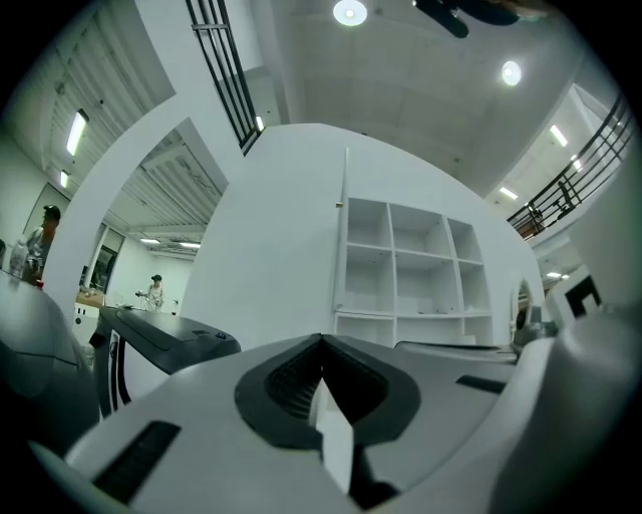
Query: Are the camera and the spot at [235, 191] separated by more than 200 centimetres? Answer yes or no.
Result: No
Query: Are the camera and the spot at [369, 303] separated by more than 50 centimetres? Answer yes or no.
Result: Yes
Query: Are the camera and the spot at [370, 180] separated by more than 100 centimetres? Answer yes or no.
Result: Yes
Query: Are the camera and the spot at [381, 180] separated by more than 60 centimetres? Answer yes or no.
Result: Yes
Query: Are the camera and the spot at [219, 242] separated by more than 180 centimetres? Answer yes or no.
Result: No
